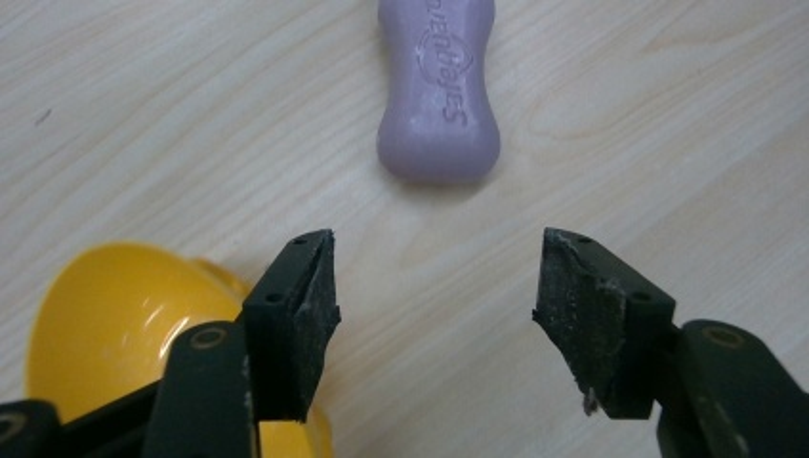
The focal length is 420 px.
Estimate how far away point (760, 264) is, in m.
0.194
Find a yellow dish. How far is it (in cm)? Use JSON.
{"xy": [130, 294], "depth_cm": 14.1}
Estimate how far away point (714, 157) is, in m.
0.198
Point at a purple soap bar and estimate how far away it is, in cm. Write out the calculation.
Location: (439, 134)
Edge pixels: (390, 91), (485, 91)
Size in the image = 485 − 390 = 95 px
Real size ≈ 3.9 cm
Depth = focal length × real size ÷ size in the image = 420 × 3.9 ÷ 95 = 17.2 cm
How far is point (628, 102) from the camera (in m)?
0.199
